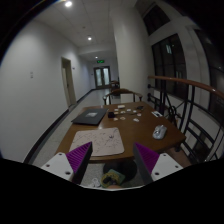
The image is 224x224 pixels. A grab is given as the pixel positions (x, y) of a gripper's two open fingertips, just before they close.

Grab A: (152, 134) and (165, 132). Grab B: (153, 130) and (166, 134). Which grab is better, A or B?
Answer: B

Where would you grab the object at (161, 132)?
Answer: [[153, 131], [166, 135]]

